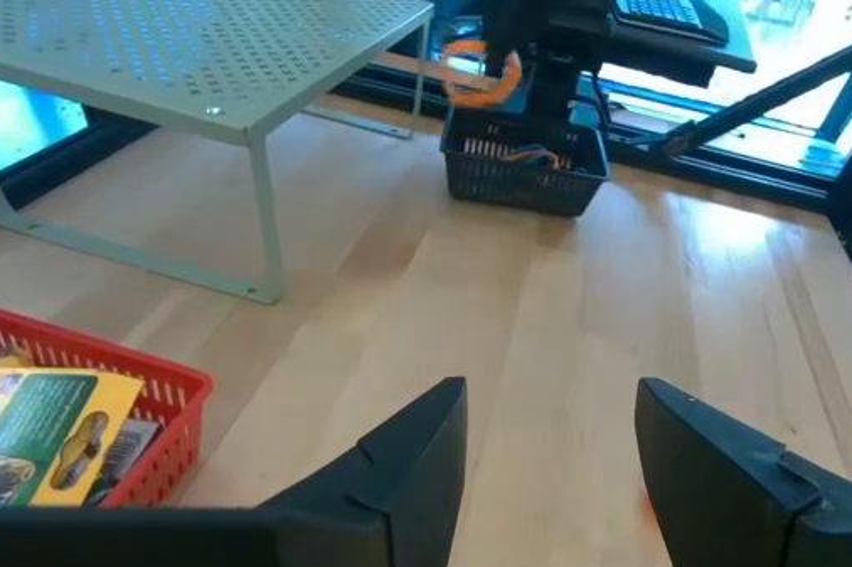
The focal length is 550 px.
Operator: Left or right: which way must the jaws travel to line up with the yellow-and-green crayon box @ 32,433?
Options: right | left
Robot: left
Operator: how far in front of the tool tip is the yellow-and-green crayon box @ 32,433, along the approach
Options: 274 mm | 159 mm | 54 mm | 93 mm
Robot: 93 mm
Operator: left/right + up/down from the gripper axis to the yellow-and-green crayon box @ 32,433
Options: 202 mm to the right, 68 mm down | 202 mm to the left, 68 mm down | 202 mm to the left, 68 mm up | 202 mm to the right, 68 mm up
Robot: 202 mm to the left, 68 mm down
